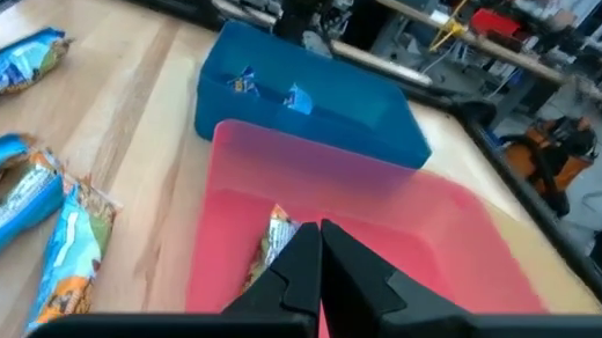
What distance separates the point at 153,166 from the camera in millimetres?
300

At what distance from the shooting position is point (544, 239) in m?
0.477

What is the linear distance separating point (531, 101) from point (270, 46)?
3.723 metres

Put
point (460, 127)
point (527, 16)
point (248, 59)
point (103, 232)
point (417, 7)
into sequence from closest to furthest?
1. point (103, 232)
2. point (248, 59)
3. point (460, 127)
4. point (417, 7)
5. point (527, 16)

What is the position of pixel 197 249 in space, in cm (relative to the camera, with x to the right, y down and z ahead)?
(-7.2, 5.6, 25.5)

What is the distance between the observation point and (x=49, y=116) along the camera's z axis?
29.5 cm

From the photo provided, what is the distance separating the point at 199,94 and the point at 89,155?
10.2cm

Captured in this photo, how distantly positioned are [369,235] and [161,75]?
0.279 m

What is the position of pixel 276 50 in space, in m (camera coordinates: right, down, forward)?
(-0.031, -0.144, 0.453)

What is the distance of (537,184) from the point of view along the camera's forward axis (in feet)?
7.876

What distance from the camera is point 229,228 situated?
0.930ft

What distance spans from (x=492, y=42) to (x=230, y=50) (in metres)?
2.226

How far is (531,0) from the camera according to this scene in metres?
3.685

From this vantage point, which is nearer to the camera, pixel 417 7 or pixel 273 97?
pixel 273 97

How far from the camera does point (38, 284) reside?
0.651 ft

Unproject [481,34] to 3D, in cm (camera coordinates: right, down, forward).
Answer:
(103.1, -77.5, 219.6)

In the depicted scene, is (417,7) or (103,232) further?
(417,7)

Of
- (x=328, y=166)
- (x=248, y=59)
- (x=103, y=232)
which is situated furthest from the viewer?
(x=248, y=59)

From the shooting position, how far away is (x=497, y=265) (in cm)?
29.5

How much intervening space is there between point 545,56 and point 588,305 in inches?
122.13

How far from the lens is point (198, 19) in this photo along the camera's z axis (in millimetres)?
543

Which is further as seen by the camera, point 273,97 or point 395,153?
point 273,97

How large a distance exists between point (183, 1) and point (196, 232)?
0.419m
